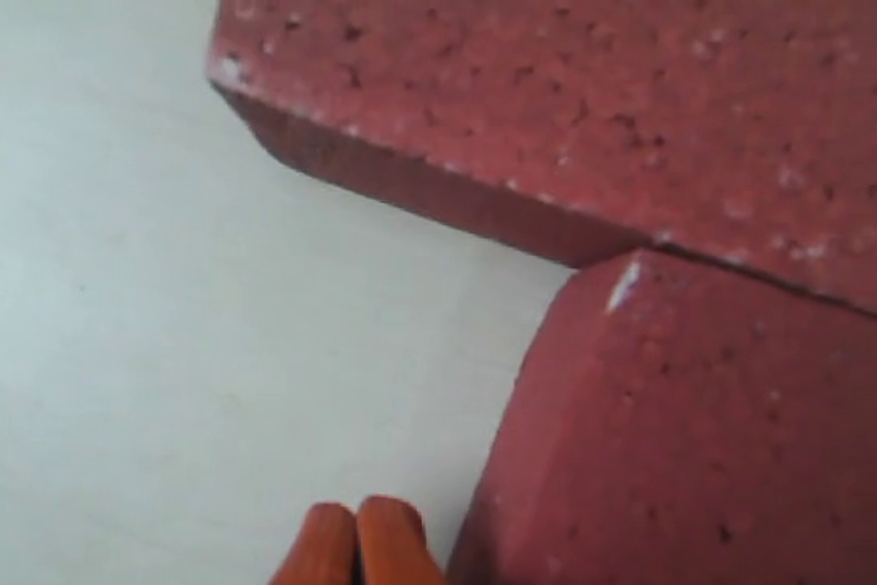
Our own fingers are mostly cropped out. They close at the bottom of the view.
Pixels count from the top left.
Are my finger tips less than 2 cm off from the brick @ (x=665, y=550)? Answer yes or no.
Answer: no
